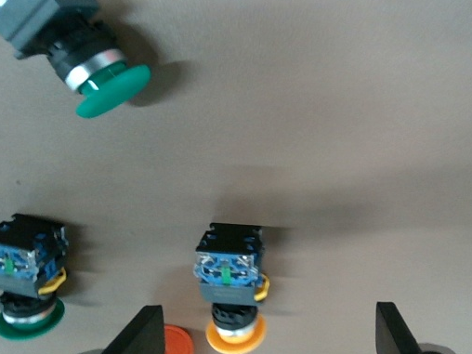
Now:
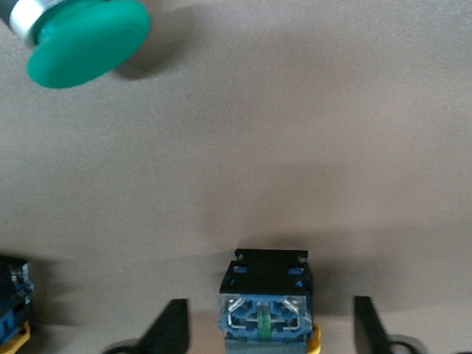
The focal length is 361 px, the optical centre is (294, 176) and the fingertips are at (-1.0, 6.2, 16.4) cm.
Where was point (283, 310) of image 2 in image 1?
[238, 265]
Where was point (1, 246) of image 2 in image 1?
[46, 214]
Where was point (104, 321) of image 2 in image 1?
[117, 270]
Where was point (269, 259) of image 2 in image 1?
[232, 230]
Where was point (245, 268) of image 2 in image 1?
[215, 235]
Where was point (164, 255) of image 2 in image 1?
[161, 224]
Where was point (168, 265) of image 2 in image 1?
[163, 231]
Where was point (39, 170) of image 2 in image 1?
[74, 163]
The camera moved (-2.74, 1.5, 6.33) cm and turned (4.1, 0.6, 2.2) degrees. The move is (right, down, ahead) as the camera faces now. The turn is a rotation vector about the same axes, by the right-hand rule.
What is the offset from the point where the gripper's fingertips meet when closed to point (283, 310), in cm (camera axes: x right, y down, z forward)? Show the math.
Match in image 1: (238, 265)
Lens distortion: small
Without the rotation = (238, 265) rotated by (-4.1, -0.6, -2.2) degrees = (237, 295)
Shift in x = 237 - 283 = -46 px
Pixels from centre = 237 - 294 = -57 px
Depth = (focal length × move right - pixels from centre × move ahead) / shift = (361 × (-2.74) - (-57) × 6.33) / (-46) = (-989.14 - (-360.81)) / (-46) = -628.33 / (-46) = 13.7 cm
Right of the camera = (x - centre x) × depth / focal length = (283 - 294) × 13.7 / 361 = -0.4 cm
Down from the camera = (y - centre y) × depth / focal length = (310 - 176) × 13.7 / 361 = 5.1 cm
Offset = (right, down, depth) - fingertips = (-0.4, 5.1, 13.7) - (-1.0, 6.2, 16.4) = (0.6, -1.1, -2.7) cm
Between the fingers? maybe
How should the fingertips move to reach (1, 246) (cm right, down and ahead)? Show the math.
Match in image 1: (46, 214)
Lens distortion: small
Without the rotation = (46, 214) rotated by (-4.1, -0.6, -2.2) degrees = (40, 251)
Shift in x = 40 - 1 = 39 px
Pixels from centre = 40 - 294 = -254 px
Depth = (focal length × move right - pixels from centre × move ahead) / shift = (361 × (-2.74) - (-254) × 6.33) / 39 = (-989.14 - (-1607.82)) / 39 = 618.68 / 39 = 15.9 cm
Right of the camera ≈ -13.1 cm
Down from the camera ≈ 3.1 cm
Offset = (right, down, depth) - fingertips = (-13.1, 3.1, 15.9) - (-1.0, 6.2, 16.4) = (-12.1, -3.1, -0.5) cm
Between the fingers? no
